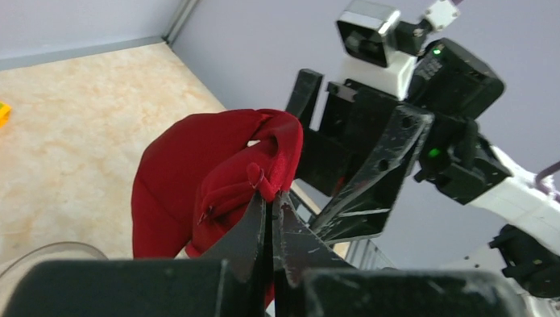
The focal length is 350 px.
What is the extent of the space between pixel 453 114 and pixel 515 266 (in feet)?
1.011

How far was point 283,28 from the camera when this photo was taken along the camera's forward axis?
0.825 meters

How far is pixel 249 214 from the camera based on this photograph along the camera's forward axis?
0.376 ft

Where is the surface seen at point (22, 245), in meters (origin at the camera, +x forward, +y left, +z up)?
(0.434, 0.329, -0.111)

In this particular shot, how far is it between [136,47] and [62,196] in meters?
0.439

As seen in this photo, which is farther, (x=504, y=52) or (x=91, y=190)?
(x=504, y=52)

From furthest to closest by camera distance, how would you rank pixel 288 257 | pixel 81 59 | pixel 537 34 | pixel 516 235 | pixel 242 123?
pixel 81 59, pixel 537 34, pixel 516 235, pixel 242 123, pixel 288 257

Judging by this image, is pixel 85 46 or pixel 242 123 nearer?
pixel 242 123

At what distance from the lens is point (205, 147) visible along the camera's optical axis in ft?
0.620

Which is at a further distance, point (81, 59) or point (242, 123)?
point (81, 59)

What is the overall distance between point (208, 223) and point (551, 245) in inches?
18.32

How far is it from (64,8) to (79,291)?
0.721 metres

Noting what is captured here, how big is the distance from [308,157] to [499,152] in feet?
0.765

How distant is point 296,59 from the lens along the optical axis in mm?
843

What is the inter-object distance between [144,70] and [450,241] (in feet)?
2.762

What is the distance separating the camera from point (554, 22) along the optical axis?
609mm

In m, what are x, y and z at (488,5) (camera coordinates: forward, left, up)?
(0.636, -0.381, 0.280)

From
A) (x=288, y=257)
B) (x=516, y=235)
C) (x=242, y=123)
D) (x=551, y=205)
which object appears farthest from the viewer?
(x=516, y=235)

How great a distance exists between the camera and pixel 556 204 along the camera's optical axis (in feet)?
1.320

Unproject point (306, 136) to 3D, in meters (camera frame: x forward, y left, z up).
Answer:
(0.305, -0.023, 0.019)

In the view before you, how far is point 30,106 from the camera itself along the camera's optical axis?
21.54 inches

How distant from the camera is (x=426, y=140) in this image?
330mm

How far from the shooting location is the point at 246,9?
2.763ft
